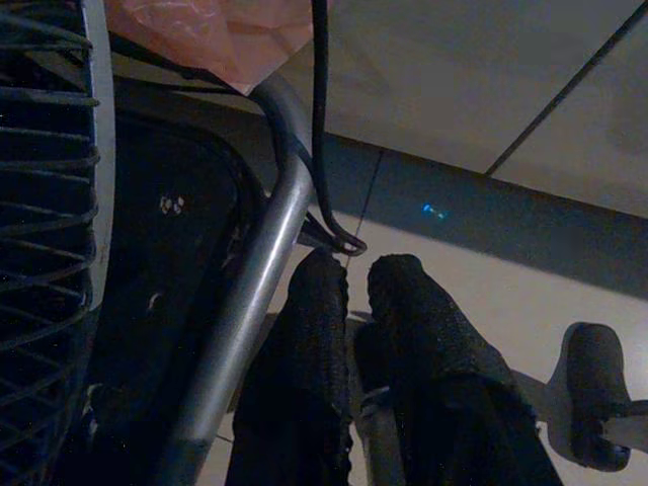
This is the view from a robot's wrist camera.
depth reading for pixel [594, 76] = 13.3 in.
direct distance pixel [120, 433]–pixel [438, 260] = 19.1 in.
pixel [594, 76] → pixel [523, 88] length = 2.3 in.
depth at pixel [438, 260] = 24.1 in.
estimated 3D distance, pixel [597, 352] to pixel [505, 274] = 6.4 in.
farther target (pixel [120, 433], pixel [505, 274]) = Pixel [505, 274].
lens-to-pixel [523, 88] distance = 14.9 in.
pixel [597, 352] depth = 22.4 in.
